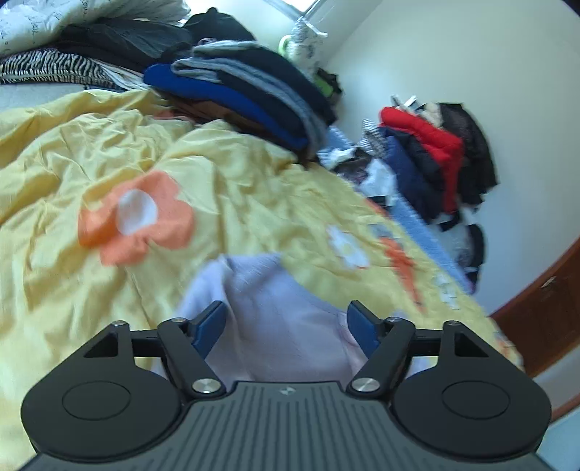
Relative to the camera, the surface at <461, 66> sits at a depth of 147.0 centimeters.
The depth of the surface at <75, 122> is 18.6 centimeters.
The surface at <110, 243> sits 14.4 centimeters from the camera.
Of the surface at <237, 217> and the surface at <360, 271>, the lower depth value goes to the surface at <237, 217>.
The camera is separated from the surface at <207, 298> by 16.0 centimeters.
The camera sees the surface at <314, 240> at a depth of 28.3 centimeters.
Straight-line distance, the surface at <207, 298> to the surface at <360, 271>: 20.5 centimeters.
